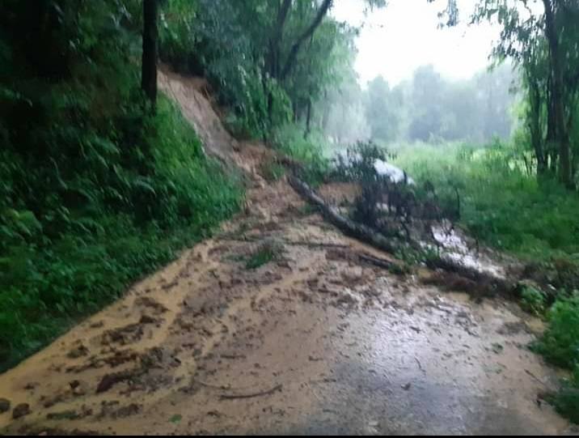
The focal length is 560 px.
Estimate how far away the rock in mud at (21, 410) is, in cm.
434.0
